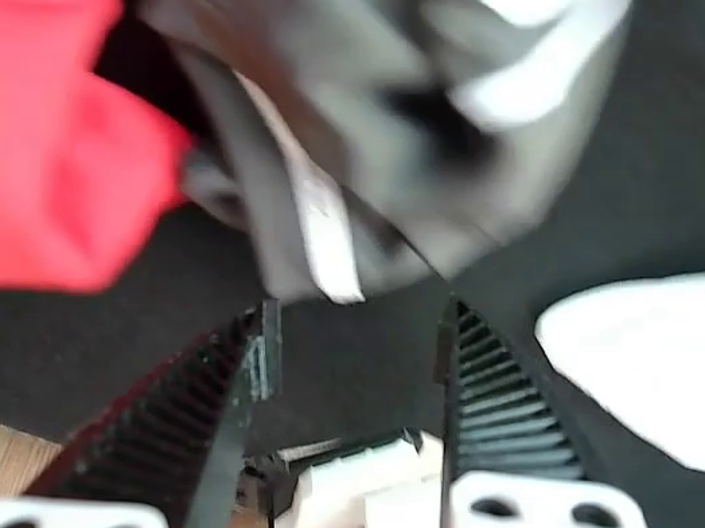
Depth reading at the white shirt near 665,366?
Answer:
29.7 cm
Check whether the distance from the camera to the spot at 556,372 exceeds 20 cm. True or false?
Answer:
true
Tell me which of the spot at 514,448 and the spot at 635,195 sits nearer to the lens.
Answer:
the spot at 514,448
Is the spot at 662,329 nearer than 13 cm to the camera or not? True or false?
Answer:
false
Which one is more in the foreground, the spot at 689,62 or the spot at 307,316?
Answer:
the spot at 689,62
For the log: distance between the white shirt near 665,366 and the spot at 556,372?
Answer:
5.3 cm
Compute the depth of the spot at 604,208 in camera coordinates.
Answer:
23.2 cm
